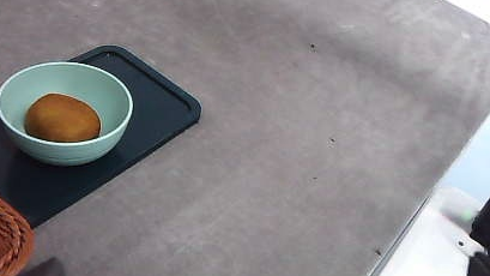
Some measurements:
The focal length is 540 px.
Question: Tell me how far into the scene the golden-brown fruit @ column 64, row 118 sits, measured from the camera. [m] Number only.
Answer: 0.518

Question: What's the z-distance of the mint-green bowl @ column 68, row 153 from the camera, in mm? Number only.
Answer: 496

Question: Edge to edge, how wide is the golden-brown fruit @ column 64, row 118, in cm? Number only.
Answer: 6.8

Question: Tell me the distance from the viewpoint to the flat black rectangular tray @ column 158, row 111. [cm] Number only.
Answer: 62.5

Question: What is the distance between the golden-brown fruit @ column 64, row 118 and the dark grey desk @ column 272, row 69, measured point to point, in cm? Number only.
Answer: 30.8

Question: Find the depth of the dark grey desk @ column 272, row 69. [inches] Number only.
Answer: 29.1

